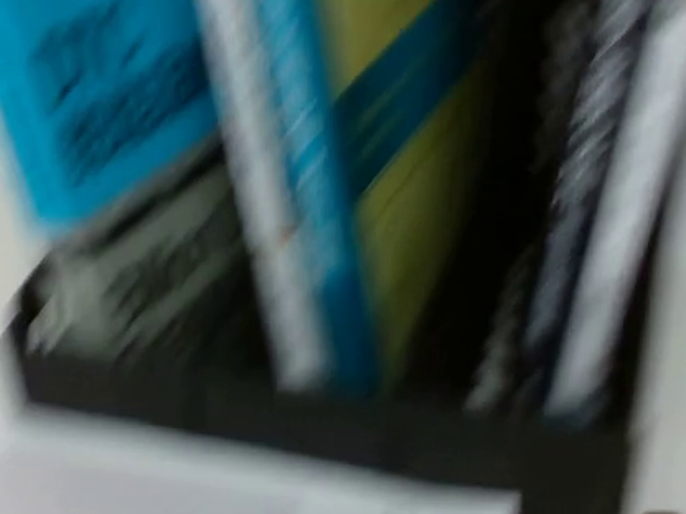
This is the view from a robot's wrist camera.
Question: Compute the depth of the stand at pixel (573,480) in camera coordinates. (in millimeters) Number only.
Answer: 350

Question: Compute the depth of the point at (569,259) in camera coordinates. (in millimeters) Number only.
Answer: 379

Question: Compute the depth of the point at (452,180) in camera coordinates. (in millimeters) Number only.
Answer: 518

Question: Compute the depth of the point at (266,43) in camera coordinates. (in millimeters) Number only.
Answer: 370

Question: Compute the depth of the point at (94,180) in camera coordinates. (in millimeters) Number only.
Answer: 394

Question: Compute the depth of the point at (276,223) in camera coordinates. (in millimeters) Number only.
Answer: 405

